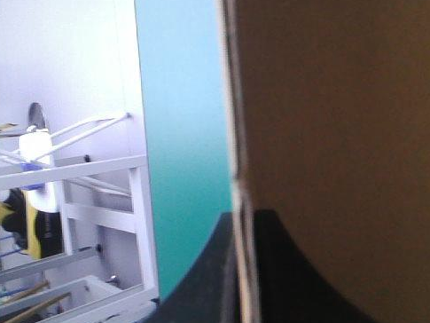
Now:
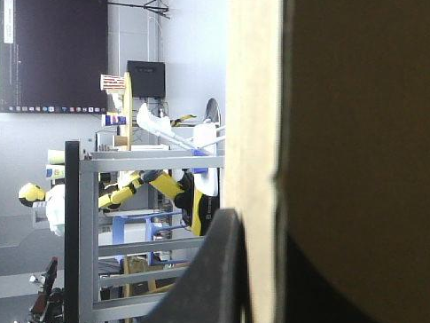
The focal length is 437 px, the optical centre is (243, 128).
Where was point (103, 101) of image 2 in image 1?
out of view
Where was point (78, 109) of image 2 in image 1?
out of view
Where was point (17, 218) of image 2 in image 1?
out of view
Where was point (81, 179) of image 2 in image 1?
out of view
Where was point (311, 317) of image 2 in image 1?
on the gripper
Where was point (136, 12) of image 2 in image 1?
out of view
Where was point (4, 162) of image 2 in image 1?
out of view
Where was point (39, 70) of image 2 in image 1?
out of view
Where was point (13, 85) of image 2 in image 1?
out of view
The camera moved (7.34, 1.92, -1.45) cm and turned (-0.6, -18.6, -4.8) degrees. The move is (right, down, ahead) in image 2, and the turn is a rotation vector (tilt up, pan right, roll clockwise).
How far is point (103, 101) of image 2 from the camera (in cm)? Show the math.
Match in image 1: out of view, so can't triangulate
Depth ≈ 415.1 cm
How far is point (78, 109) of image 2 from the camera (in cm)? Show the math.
Match in image 1: out of view, so can't triangulate
Depth ≈ 408.5 cm
